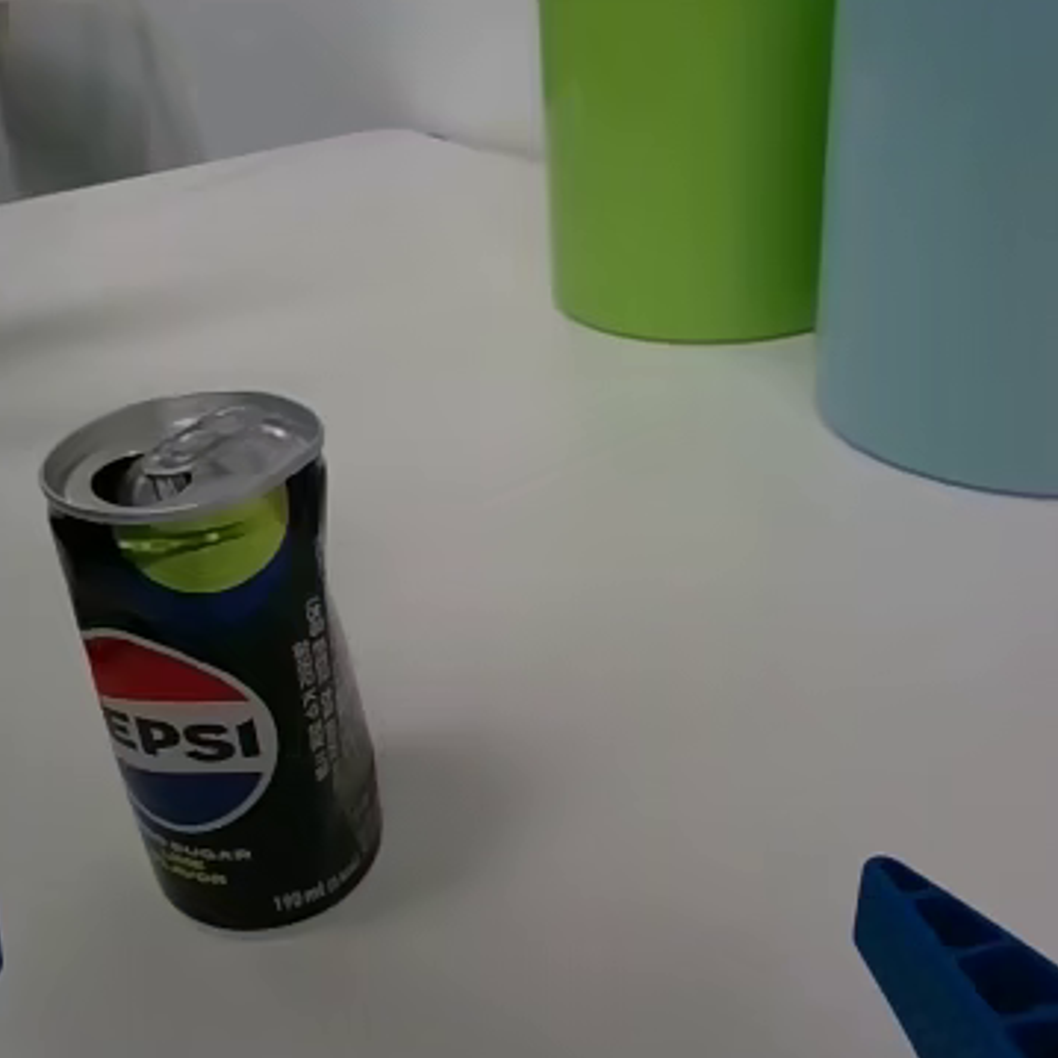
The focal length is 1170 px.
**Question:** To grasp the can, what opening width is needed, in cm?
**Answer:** roughly 4.8 cm

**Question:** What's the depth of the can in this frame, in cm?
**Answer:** roughly 20.7 cm

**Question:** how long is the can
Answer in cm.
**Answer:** roughly 11.1 cm

